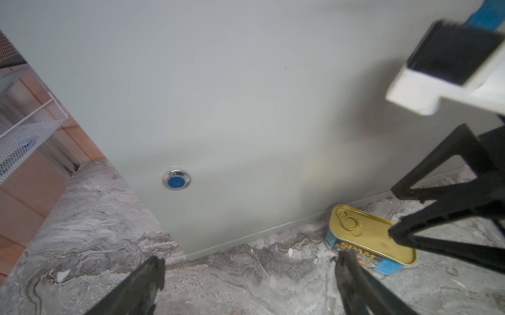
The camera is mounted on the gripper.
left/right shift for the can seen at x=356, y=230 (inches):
right by 6.2
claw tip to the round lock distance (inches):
4.4
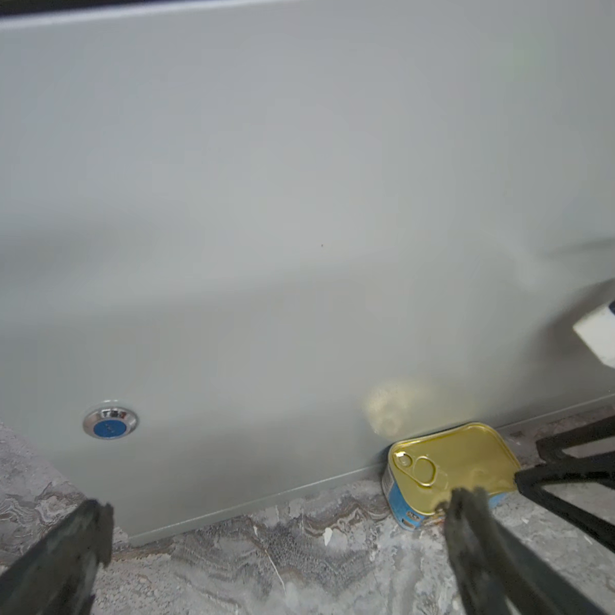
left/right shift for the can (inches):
right by 6.4
